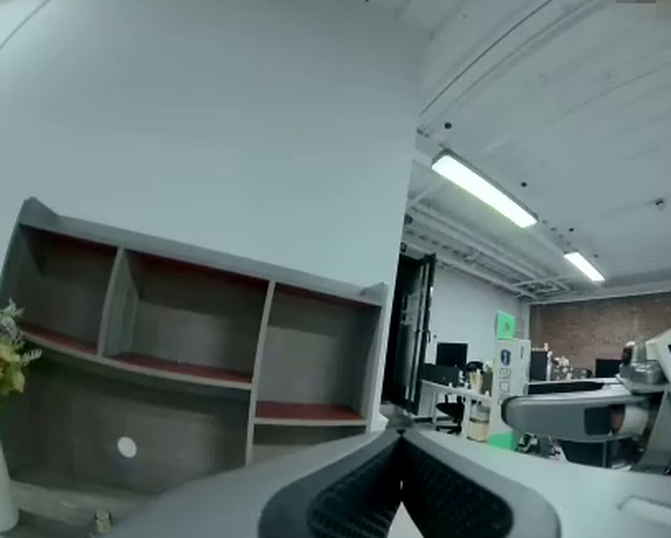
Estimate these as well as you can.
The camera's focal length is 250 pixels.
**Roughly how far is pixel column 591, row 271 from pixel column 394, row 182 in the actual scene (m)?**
~3.341 m

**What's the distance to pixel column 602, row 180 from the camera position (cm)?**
~138.9 cm

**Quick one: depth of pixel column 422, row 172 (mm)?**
~2155 mm

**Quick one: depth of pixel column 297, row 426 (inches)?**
~21.6 in

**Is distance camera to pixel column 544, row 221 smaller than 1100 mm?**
no

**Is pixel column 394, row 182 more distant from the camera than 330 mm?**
yes

